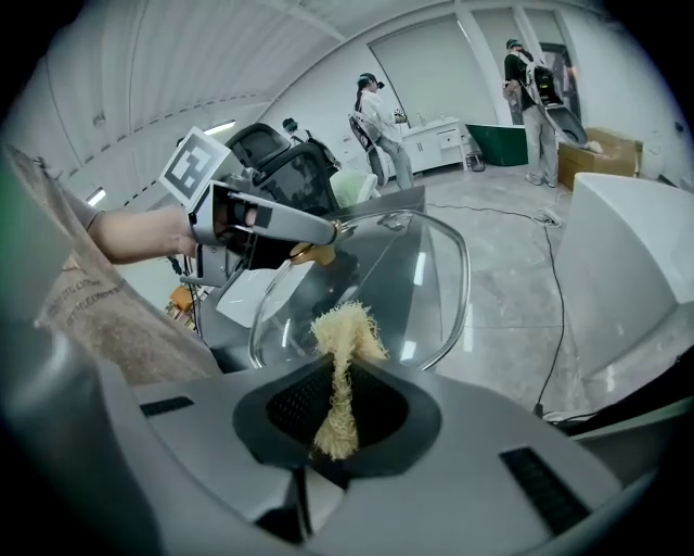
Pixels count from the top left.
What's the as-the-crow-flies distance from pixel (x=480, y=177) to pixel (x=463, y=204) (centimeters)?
~90.0 cm
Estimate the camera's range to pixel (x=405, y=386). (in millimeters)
62 mm or so.
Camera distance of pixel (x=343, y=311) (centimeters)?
Close to 11.1 cm.
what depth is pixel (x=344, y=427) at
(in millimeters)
89 mm.
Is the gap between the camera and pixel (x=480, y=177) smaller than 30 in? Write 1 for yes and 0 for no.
0
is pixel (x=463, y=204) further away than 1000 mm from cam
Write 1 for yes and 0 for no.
1
